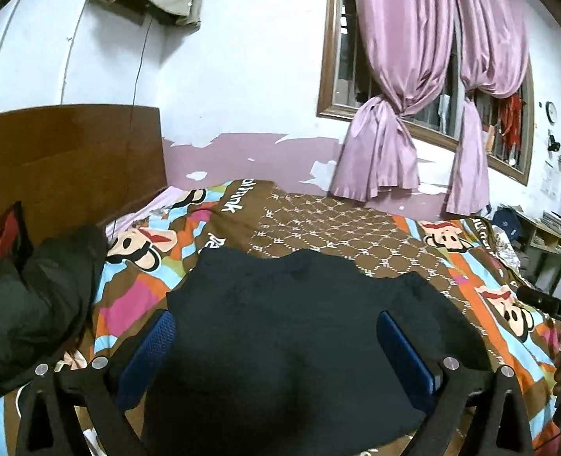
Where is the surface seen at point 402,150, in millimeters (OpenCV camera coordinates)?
(643, -419, 1110)

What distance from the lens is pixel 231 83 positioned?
1.081 meters

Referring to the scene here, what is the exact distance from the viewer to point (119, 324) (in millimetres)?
347

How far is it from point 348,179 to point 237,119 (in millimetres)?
651

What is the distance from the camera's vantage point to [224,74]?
1060 mm

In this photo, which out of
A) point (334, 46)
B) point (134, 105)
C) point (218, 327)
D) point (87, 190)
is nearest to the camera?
point (218, 327)

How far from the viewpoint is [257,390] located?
0.175m

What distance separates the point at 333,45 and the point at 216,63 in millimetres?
622

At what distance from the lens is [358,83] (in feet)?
3.617

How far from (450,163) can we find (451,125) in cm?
25.6

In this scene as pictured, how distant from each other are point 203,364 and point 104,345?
0.799ft

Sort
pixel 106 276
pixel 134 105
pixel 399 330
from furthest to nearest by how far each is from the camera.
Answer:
pixel 134 105
pixel 106 276
pixel 399 330

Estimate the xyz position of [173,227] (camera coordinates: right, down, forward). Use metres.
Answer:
(-0.360, -0.006, 0.752)

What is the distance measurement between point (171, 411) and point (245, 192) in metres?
0.885

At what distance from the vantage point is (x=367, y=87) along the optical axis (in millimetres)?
1100

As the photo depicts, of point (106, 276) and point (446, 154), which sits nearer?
point (106, 276)

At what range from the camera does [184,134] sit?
1189mm

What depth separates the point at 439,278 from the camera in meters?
0.562

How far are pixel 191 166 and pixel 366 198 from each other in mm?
964

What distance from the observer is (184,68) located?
1038mm

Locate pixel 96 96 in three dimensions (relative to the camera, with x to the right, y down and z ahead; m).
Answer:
(-0.712, -0.534, 0.629)

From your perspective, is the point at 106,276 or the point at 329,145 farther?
the point at 329,145
